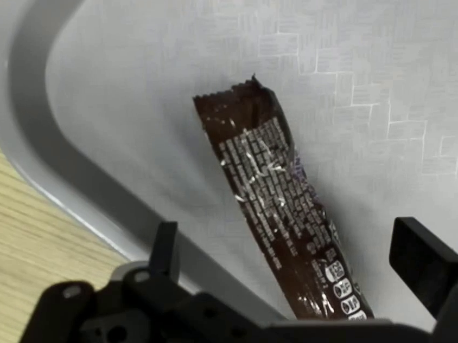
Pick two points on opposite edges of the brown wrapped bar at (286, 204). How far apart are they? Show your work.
Physical size ≈ 3.1 cm
Edges: (246, 223), (315, 192)
Apparent size = sqrt((315 - 246)^2 + (223 - 192)^2) = 76 px
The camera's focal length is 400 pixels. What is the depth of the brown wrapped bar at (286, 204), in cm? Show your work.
Depth = focal length * physical size / apparent size = 400 * 3.1 / 76 = 16.3 cm
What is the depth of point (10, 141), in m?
0.157
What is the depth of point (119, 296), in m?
0.112
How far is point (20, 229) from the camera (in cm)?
18.7
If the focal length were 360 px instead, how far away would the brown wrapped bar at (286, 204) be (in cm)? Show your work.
Depth = focal length * physical size / apparent size = 360 * 3.1 / 76 = 14.7 cm
